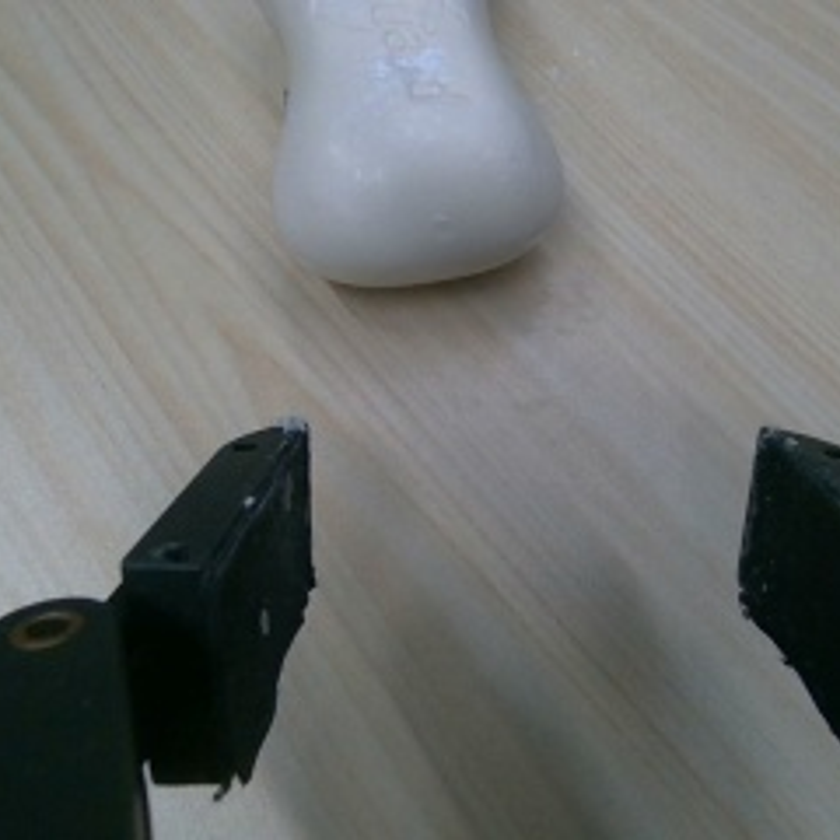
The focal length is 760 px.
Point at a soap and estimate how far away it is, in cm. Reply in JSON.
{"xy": [414, 162], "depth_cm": 12.4}
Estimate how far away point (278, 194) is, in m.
0.131
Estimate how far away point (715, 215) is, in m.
0.157
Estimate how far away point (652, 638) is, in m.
0.126
